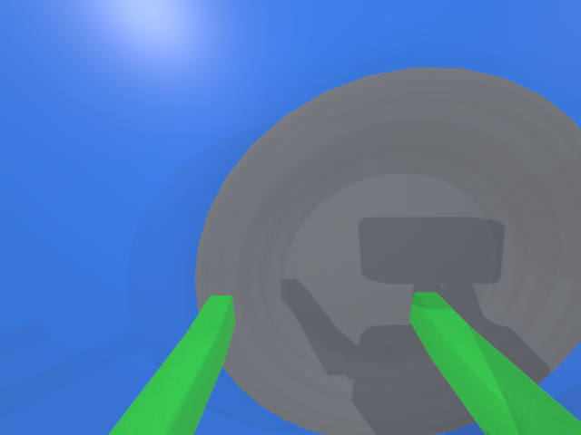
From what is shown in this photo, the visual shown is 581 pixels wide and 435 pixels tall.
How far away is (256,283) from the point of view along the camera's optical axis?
0.16 metres

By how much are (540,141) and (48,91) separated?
0.786 ft

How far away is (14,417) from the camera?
0.663 ft

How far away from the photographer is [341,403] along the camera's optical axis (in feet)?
0.59

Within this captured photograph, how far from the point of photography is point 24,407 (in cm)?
19.9

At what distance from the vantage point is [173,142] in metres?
0.14

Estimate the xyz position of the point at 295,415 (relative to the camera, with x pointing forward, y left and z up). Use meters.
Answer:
(0.173, -0.003, -0.126)

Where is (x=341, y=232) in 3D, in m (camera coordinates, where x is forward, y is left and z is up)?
(0.156, -0.029, -0.009)

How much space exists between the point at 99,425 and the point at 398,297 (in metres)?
0.24

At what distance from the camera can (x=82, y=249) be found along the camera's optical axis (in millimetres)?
162

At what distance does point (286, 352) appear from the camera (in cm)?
17.4

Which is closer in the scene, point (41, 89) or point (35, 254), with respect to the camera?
point (41, 89)

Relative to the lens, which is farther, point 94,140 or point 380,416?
point 380,416

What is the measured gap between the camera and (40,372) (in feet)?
0.62

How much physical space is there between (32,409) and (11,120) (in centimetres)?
20.4

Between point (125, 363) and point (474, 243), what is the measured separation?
23.9 centimetres
